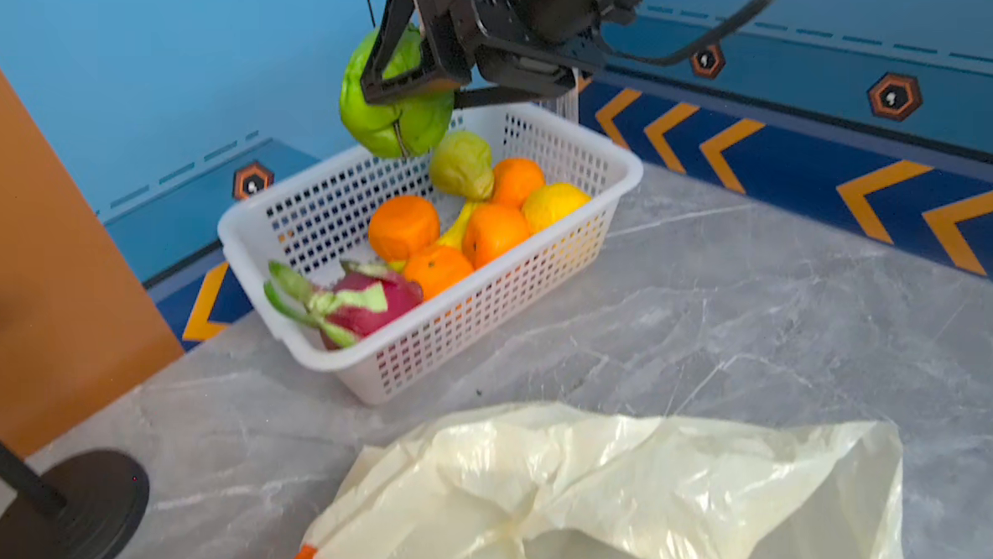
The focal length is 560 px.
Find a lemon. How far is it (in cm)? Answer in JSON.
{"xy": [553, 198], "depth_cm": 54.7}
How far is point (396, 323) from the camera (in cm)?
41.5
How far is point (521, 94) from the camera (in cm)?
31.7
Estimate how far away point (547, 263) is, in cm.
51.7
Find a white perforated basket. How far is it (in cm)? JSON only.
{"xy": [302, 222], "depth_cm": 60.0}
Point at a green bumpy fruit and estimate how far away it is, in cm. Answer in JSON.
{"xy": [397, 132], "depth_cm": 33.1}
